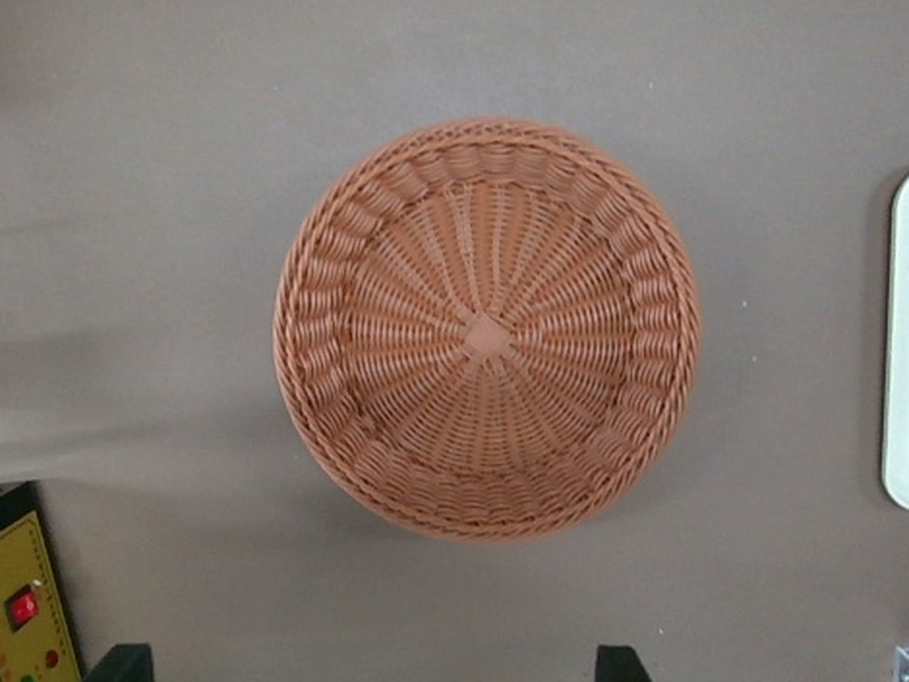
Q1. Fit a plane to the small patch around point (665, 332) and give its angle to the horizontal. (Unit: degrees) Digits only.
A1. 57

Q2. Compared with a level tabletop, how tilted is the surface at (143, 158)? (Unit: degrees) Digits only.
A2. 0

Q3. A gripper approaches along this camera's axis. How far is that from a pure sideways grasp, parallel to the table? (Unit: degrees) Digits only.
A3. 82

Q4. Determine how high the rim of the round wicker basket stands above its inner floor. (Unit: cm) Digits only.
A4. 4.4

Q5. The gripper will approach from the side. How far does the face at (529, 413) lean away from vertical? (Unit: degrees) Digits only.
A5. 88

